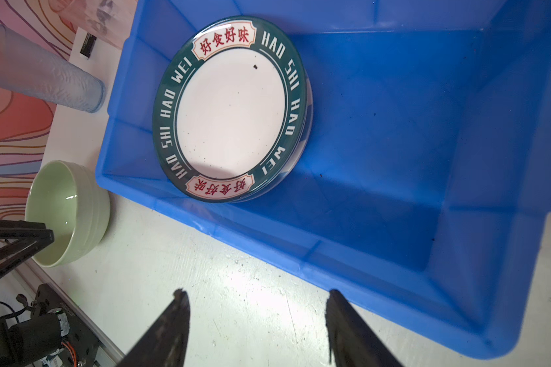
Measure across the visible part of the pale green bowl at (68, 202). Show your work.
Physical size ~ 15.2 cm
Edge pixels: (57, 160), (77, 258)
Size in the image = sqrt((77 - 57)**2 + (258 - 160)**2) = 100 px
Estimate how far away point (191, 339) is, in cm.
29.5
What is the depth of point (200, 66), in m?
0.284
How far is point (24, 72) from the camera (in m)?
0.335
